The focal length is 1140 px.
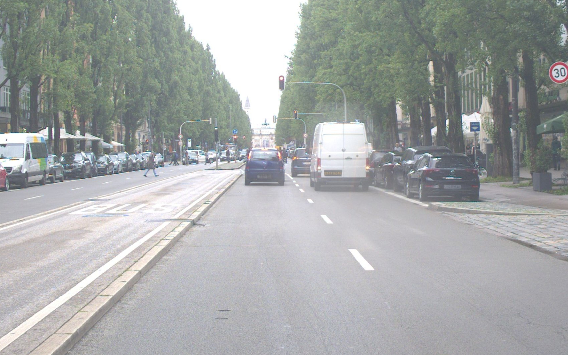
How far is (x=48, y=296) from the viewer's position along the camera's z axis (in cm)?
1116

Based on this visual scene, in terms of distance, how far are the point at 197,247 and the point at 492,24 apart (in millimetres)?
22163

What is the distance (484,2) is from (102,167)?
38.9 metres

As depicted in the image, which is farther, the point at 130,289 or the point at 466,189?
the point at 466,189

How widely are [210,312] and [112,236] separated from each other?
8.02 meters

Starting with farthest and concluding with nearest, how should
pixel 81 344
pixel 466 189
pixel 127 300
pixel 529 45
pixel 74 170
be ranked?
pixel 74 170, pixel 529 45, pixel 466 189, pixel 127 300, pixel 81 344

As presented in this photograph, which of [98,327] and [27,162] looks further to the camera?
[27,162]

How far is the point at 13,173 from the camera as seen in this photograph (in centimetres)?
4783

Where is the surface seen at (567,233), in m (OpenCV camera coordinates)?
(4.85, 0.95, 19.56)

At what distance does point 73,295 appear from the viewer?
438 inches

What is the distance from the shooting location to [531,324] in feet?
32.6

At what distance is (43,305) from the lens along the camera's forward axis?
10546 millimetres

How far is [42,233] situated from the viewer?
19.2m

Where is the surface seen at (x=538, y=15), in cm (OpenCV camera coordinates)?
(767, -486, 3439)

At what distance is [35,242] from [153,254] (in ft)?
9.90

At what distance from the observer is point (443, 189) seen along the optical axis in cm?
3273

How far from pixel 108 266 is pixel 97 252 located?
1926mm

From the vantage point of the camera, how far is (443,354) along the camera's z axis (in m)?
8.56

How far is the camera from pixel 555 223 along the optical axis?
21987mm

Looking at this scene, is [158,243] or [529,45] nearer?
[158,243]

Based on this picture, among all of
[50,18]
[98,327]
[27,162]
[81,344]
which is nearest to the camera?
[81,344]

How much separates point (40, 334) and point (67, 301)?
1.82 meters

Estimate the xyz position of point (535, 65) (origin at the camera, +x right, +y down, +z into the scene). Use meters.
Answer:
(9.11, -4.03, 41.25)
